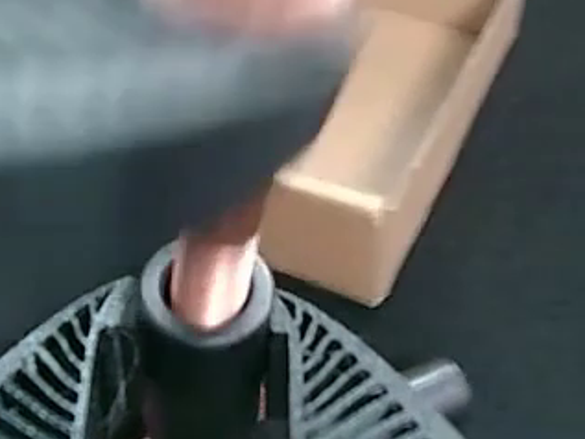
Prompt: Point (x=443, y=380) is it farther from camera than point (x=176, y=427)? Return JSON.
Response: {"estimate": true}

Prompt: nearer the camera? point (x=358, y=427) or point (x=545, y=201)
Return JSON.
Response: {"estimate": "point (x=358, y=427)"}

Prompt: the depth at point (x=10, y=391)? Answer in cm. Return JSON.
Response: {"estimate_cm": 10.0}

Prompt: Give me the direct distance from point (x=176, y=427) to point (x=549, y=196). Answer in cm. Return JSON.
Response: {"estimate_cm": 19.8}

